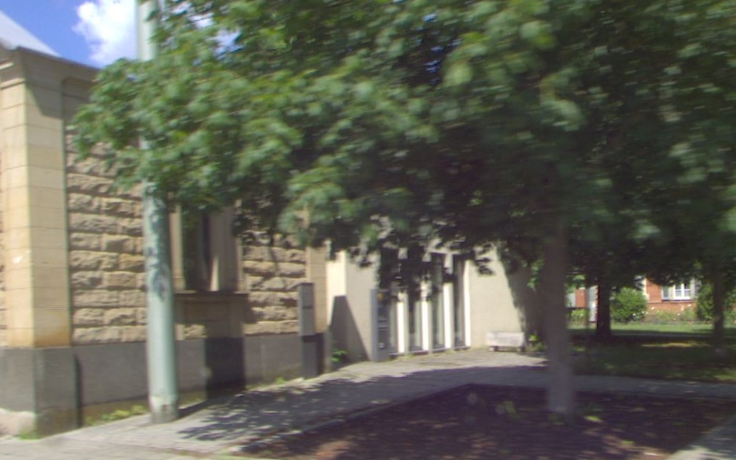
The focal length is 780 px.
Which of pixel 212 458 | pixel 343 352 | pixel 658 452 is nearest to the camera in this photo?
pixel 658 452

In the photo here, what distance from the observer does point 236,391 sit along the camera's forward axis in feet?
40.5

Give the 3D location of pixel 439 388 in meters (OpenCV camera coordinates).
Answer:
(1.12, 2.36, 11.97)

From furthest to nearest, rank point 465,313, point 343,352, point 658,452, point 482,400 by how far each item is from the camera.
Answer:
1. point 465,313
2. point 343,352
3. point 482,400
4. point 658,452

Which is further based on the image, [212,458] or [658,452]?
[212,458]

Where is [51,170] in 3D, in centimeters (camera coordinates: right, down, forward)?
(-386, -67, 1024)

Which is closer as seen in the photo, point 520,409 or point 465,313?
point 520,409

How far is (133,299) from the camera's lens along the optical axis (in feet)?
36.2

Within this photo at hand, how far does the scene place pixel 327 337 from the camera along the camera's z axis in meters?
14.0

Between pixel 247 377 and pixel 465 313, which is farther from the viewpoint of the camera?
pixel 465 313

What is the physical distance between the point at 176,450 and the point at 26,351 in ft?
8.70

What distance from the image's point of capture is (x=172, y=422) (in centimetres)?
1014

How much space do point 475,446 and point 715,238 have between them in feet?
9.86

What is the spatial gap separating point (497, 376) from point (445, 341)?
5883 millimetres

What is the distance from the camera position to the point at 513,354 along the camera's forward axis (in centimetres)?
1901

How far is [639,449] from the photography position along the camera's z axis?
7.18 metres

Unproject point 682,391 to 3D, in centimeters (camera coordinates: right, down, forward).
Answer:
(474, 231, 1123)

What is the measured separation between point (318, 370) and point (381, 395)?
98.7 inches

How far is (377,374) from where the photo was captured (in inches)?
544

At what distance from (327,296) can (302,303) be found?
2.98 feet

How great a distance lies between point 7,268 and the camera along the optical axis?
33.9 feet

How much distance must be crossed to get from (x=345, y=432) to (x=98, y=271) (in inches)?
158

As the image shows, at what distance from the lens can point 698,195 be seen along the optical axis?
600 cm
